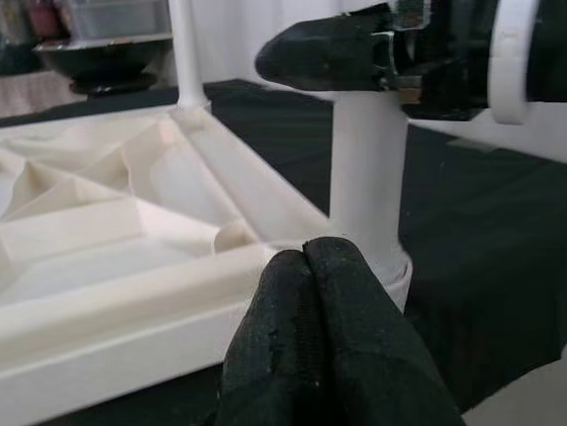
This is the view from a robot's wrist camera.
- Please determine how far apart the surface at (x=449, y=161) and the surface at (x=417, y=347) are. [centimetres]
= 43.9
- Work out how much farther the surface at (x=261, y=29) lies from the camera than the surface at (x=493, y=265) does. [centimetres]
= 53.3
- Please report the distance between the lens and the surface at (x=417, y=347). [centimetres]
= 6.3
